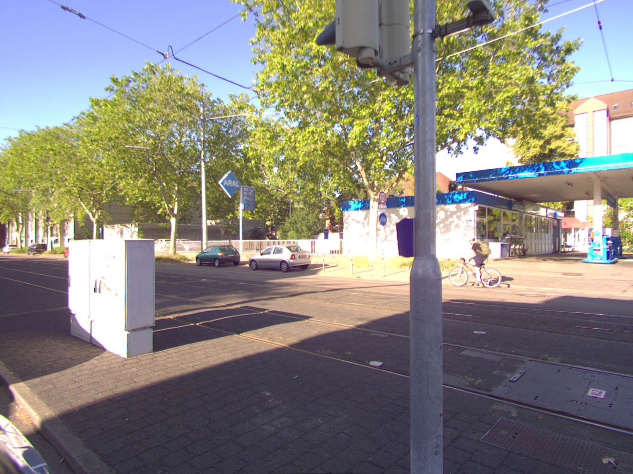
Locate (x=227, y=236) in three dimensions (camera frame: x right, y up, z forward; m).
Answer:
(-12.25, 0.15, 54.38)

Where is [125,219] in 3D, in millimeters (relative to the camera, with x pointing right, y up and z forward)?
(-32980, 3023, 68359)

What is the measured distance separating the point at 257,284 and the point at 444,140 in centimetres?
1150

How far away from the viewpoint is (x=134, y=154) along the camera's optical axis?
29021 mm

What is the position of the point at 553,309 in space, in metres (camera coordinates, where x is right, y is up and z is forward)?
(4.66, -1.38, 7.72)

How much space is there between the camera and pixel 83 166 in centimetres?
4114

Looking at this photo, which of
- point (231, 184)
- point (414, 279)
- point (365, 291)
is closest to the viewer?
point (365, 291)

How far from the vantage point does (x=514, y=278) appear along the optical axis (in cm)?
1556

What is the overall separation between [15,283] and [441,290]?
14935mm

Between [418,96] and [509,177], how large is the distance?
2194cm

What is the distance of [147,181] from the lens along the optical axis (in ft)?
118

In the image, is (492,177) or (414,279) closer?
(414,279)

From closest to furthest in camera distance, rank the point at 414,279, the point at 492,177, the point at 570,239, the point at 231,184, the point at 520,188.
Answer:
the point at 414,279 → the point at 492,177 → the point at 520,188 → the point at 231,184 → the point at 570,239

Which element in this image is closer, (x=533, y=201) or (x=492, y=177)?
(x=492, y=177)

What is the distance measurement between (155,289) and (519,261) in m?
22.2

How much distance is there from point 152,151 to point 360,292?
25426mm

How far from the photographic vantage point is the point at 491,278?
43.4 feet

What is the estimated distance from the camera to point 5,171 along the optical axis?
59510 mm

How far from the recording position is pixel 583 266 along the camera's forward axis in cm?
1864

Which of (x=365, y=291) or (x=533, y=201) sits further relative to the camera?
(x=533, y=201)

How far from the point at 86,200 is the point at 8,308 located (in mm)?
37860

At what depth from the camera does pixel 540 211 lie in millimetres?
33903

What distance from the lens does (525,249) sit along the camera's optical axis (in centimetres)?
2701
